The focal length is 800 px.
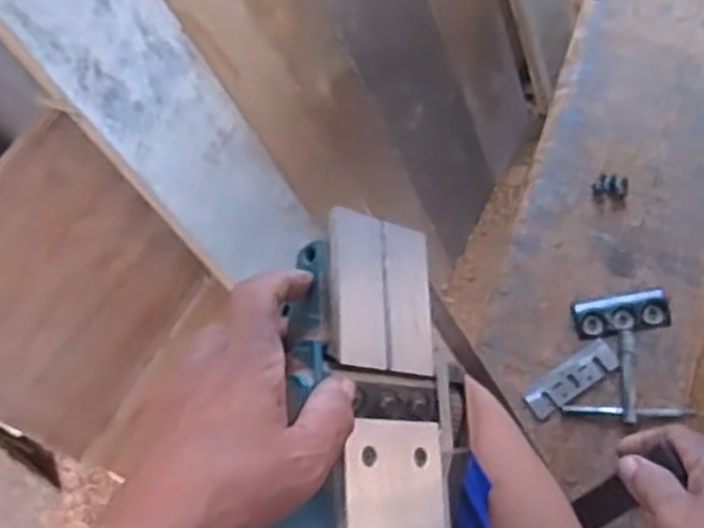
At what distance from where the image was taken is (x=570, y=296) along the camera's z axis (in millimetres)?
671

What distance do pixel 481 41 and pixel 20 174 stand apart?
0.674 metres

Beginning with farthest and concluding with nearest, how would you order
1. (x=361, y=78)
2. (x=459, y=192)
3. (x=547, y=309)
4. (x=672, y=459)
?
(x=459, y=192) → (x=361, y=78) → (x=547, y=309) → (x=672, y=459)

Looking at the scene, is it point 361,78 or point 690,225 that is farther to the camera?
point 361,78

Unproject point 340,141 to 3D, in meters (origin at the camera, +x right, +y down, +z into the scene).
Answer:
(-0.012, -0.138, 0.900)

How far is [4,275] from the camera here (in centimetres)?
68.2

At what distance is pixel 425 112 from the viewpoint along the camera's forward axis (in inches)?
40.63

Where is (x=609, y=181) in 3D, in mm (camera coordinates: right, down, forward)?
(230, -73, 698)

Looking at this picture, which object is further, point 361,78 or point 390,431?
point 361,78

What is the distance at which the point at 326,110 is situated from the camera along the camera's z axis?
0.866 meters

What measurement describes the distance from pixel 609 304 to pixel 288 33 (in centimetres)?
40.7

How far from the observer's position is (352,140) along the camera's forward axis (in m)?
0.917

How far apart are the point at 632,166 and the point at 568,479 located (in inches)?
11.18

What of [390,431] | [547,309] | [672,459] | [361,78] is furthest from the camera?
[361,78]

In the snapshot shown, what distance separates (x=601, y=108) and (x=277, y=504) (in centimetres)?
51.2

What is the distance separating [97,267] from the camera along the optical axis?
758 millimetres

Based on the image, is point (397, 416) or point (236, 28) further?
point (236, 28)

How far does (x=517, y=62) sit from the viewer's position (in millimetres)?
1206

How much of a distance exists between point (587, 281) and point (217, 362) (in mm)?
379

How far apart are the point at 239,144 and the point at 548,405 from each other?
38.1cm

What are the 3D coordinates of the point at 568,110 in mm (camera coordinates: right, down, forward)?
(201, -143, 730)

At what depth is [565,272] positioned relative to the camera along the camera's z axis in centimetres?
67.8

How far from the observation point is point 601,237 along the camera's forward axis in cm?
68.3
